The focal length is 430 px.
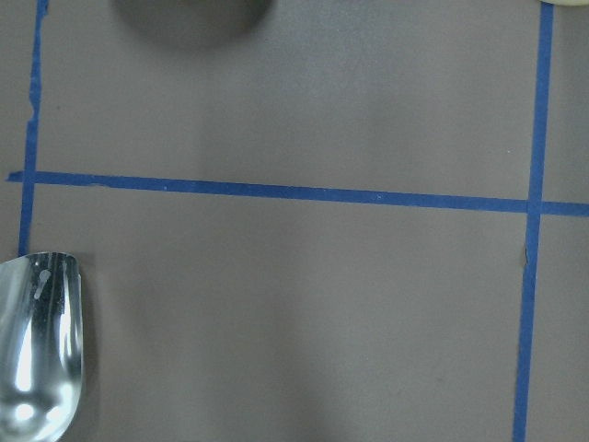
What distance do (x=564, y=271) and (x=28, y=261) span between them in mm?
419

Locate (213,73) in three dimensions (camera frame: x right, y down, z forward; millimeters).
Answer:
(-66, -117, 339)

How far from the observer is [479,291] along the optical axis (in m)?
0.33

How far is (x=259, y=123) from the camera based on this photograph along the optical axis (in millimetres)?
338

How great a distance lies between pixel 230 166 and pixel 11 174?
18.1 cm

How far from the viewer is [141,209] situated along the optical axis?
0.34 meters

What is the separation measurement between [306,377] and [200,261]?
12.4 centimetres

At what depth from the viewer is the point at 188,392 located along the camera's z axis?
34.2 cm

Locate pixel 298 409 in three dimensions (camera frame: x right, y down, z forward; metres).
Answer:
(0.002, 0.151, 0.338)

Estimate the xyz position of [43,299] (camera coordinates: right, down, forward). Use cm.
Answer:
(-19.5, 6.2, 32.9)

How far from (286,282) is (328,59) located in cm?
17.9

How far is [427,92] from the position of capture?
33.2 cm

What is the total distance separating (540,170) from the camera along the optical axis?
32.9cm

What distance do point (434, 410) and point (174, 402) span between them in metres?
0.21

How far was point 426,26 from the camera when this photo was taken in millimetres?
332

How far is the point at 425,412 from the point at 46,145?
0.37 m

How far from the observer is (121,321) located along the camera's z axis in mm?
345

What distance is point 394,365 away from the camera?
334mm
